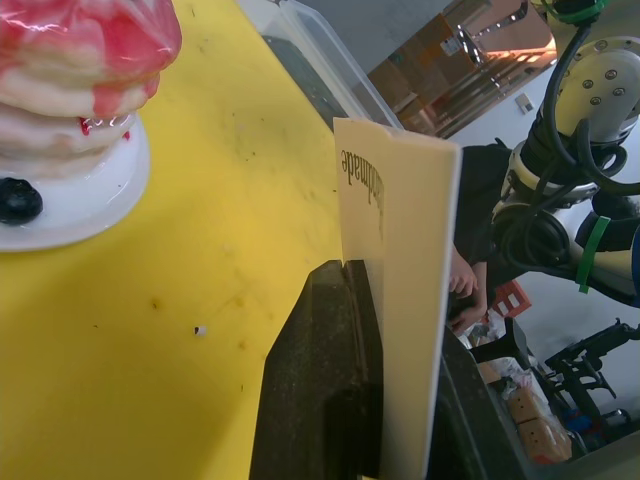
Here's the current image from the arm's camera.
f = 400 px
the spot at pixel (564, 29) range from camera:
9 inches
the spot at pixel (4, 218) observed depth:
4 inches
the spot at pixel (214, 166) camera range:
9 inches
lens-to-spot at pixel (132, 277) distance:
6 inches
larger camera distance the spot at pixel (125, 259) or the spot at pixel (342, 327):
The spot at pixel (125, 259)
